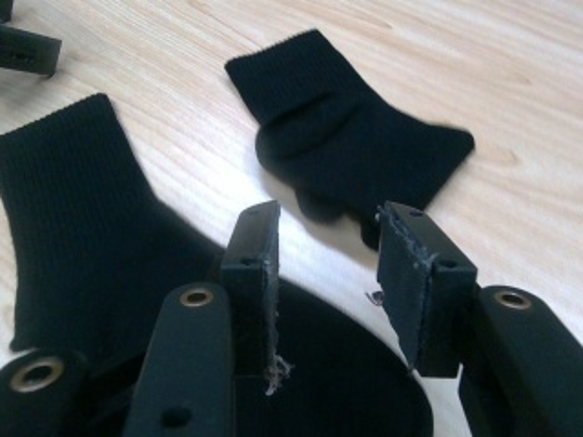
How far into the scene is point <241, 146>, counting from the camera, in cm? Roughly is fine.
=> 23
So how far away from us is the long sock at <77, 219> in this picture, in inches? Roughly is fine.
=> 8
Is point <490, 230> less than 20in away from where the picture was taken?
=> yes
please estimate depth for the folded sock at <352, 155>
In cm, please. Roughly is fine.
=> 21
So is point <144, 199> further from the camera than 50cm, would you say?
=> no
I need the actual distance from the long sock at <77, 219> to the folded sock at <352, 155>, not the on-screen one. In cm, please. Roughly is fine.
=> 15
